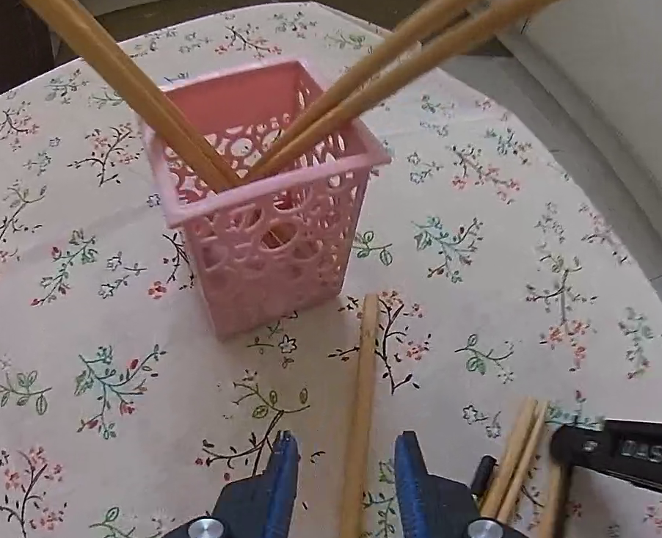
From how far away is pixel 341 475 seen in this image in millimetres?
190

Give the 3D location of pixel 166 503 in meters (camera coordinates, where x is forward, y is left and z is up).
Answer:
(0.173, 0.075, -0.102)

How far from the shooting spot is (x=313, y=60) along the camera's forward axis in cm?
35.1

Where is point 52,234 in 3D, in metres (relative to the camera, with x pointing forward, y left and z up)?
(0.241, 0.171, 0.027)

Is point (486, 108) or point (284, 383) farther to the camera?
point (486, 108)

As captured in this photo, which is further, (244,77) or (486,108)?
(486,108)

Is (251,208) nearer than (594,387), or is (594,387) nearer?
(251,208)

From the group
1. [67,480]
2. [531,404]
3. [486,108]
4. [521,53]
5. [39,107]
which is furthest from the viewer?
[521,53]

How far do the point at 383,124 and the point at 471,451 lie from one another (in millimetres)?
233

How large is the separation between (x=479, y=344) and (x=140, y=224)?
0.205 metres

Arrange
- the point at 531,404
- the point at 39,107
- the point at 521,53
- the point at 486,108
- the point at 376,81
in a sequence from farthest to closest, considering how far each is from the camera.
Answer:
the point at 521,53
the point at 486,108
the point at 39,107
the point at 531,404
the point at 376,81

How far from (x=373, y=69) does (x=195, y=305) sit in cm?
14.6

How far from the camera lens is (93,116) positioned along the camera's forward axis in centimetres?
28.9

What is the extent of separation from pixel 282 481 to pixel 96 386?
5.85 inches

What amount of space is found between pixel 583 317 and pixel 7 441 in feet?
1.110

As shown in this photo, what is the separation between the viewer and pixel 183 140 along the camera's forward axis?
0.511ft

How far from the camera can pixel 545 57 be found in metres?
0.848

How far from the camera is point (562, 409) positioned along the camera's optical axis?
21.9 centimetres

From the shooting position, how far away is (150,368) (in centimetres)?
20.7

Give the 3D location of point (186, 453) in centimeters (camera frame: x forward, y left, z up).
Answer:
(18.7, 6.7, -8.2)

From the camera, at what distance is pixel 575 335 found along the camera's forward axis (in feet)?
0.807

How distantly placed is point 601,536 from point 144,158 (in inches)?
14.08

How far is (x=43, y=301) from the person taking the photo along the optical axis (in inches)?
8.55
